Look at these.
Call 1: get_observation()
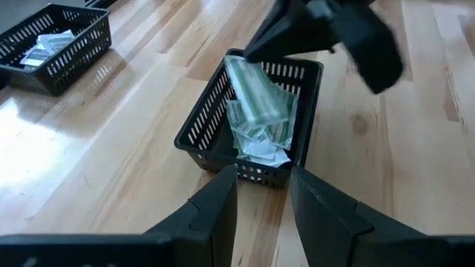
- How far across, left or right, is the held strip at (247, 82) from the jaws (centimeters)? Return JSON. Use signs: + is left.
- {"left_cm": 0.7}
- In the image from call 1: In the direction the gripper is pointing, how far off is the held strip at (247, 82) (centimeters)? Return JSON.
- {"answer_cm": 15.8}
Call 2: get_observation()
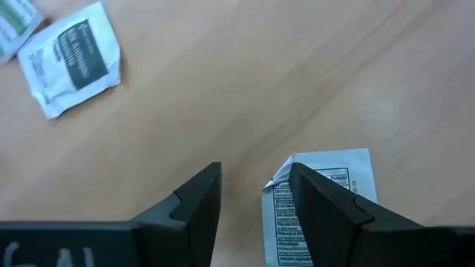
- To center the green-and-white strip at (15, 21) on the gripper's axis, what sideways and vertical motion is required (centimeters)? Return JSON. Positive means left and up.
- {"left_cm": 14.8, "up_cm": 7.1}
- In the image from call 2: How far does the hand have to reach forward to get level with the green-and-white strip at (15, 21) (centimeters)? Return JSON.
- {"answer_cm": 6.4}
